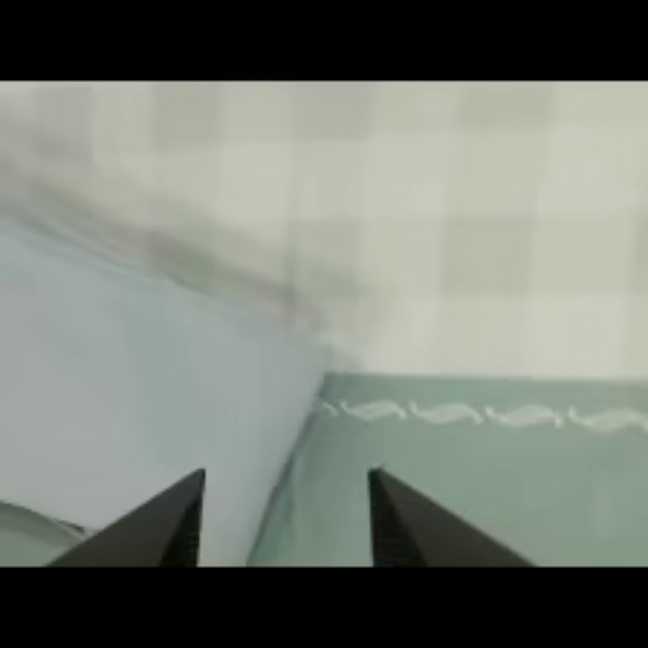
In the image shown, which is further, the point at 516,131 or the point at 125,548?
the point at 516,131

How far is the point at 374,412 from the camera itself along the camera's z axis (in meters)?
0.341

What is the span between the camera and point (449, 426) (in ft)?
1.073

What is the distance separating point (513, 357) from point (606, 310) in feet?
0.145

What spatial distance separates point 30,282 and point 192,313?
0.095m

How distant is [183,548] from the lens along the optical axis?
6.55 inches

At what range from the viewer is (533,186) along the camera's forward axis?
303 millimetres

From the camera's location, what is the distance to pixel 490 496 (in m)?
0.323

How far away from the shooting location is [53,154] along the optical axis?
394 mm

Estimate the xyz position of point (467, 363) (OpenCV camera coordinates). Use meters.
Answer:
(0.090, 0.001, 0.321)

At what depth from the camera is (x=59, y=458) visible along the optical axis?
36.3cm

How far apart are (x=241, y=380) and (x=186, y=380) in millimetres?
29

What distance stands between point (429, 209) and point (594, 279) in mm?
81

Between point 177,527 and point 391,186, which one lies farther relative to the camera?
point 391,186

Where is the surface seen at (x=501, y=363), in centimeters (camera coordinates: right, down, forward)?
(10.5, 0.1, 31.5)

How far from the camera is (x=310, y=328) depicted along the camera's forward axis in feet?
1.150

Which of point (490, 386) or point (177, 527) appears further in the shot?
point (490, 386)

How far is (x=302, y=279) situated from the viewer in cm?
34.9

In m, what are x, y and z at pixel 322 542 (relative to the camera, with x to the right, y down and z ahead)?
(0.022, 0.099, 0.360)

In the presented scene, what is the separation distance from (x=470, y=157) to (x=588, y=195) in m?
0.055

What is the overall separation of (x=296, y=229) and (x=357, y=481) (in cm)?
13.6
